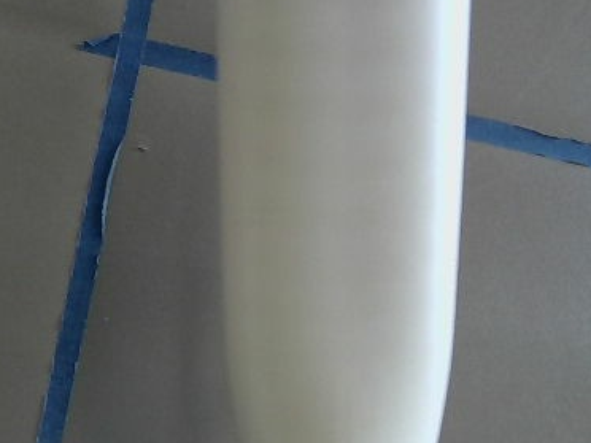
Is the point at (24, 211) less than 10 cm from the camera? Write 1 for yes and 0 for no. 0
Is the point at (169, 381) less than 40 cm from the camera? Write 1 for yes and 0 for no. 1
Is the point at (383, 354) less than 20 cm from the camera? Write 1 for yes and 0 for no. 1
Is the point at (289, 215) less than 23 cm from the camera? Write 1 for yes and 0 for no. 1
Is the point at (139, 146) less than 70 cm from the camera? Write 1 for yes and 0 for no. 1
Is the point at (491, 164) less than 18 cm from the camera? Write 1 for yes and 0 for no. 0
